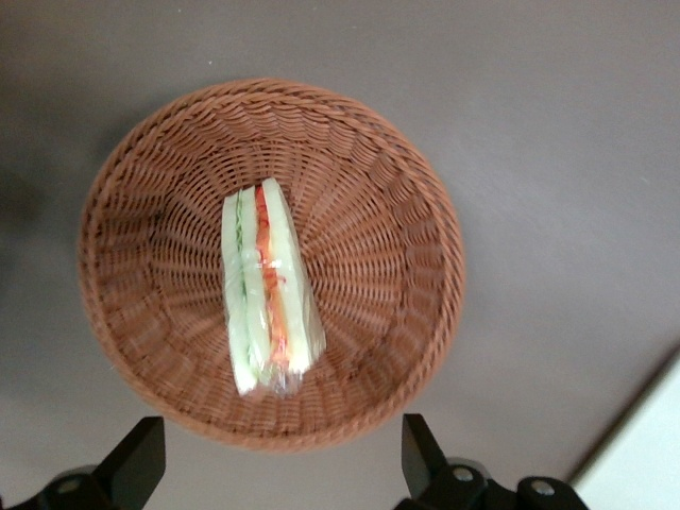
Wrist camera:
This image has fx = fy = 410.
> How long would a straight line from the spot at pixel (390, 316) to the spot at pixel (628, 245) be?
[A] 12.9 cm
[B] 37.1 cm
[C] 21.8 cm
[C]
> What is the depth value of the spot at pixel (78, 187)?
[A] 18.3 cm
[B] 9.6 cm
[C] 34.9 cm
[C]
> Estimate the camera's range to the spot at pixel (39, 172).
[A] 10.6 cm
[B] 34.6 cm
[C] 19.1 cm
[B]
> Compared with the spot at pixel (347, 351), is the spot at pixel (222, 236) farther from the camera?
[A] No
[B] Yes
[A]
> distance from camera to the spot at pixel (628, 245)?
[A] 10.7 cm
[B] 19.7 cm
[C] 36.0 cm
[C]
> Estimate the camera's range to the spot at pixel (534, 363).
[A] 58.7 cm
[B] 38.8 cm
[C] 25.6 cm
[B]
